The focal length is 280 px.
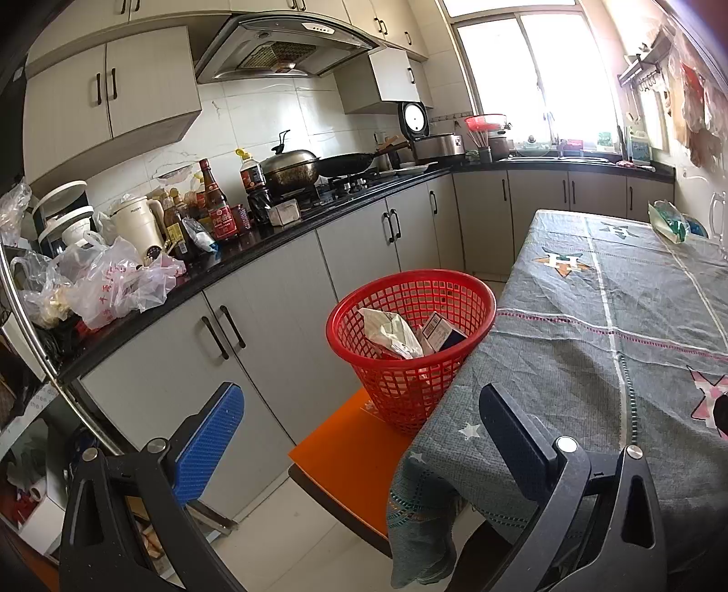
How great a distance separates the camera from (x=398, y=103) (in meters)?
1.44

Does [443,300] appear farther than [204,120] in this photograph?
No

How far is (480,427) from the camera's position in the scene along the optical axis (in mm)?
176

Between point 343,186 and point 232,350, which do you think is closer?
point 232,350

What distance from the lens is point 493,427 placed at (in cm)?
8.8

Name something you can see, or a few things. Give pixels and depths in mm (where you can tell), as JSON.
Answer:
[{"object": "dark box", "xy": [439, 331], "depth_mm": 341}, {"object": "orange stool", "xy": [345, 450], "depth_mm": 372}, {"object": "green-and-white wrapper", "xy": [669, 221]}, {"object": "black counter", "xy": [272, 237], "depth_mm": 714}, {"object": "red mesh basket", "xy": [412, 291]}]

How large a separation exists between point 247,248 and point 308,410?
57.5 cm

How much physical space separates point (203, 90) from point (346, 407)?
4.567ft

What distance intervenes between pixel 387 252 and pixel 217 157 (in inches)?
34.43

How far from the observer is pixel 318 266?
0.86 metres

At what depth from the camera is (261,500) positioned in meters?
0.78

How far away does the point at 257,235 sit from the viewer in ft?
2.56

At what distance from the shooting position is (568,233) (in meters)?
0.44

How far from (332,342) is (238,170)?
114.1 cm

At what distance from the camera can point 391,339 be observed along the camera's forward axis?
294 mm

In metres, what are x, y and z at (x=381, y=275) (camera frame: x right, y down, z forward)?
(0.078, -0.113, 1.119)

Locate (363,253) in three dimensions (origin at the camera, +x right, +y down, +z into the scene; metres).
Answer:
(0.006, -0.182, 1.017)

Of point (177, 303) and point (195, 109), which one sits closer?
point (177, 303)
